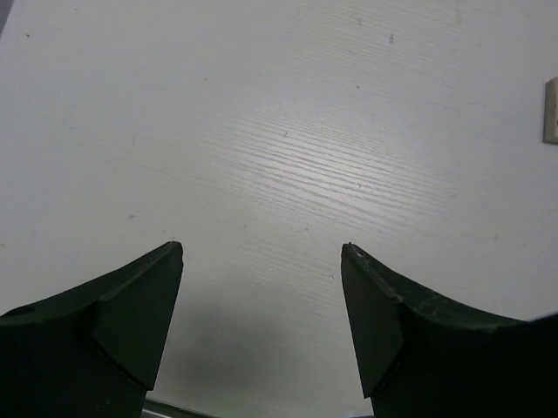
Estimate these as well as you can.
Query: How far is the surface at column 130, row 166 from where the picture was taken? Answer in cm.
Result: 28.2 centimeters.
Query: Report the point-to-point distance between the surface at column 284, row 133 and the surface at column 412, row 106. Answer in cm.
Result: 11.2 centimeters.
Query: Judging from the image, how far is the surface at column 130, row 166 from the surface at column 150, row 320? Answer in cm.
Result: 20.0 centimeters.
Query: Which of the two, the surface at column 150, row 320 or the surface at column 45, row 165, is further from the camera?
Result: The surface at column 45, row 165.
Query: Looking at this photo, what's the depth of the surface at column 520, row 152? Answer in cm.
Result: 28.9 centimeters.
